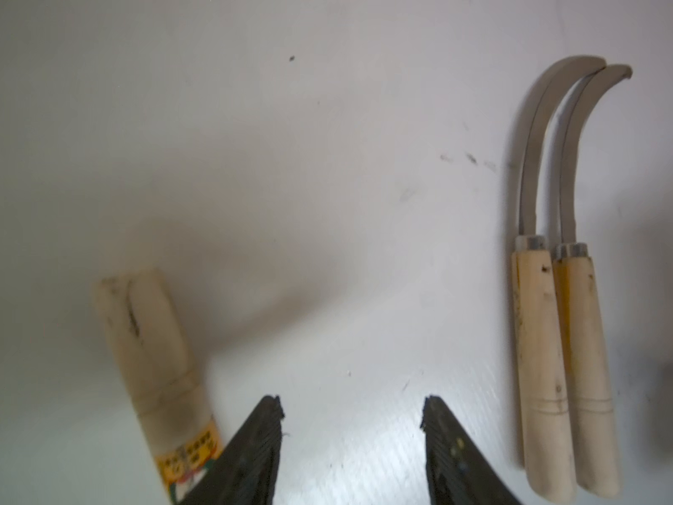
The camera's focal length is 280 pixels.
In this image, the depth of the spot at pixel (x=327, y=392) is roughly 142 mm.
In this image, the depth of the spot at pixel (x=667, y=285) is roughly 198 mm.
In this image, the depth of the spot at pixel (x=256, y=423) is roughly 81 mm.
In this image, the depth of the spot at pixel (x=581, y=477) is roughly 155 mm.
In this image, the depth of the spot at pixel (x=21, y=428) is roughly 117 mm.
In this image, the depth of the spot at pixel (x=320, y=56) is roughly 154 mm.
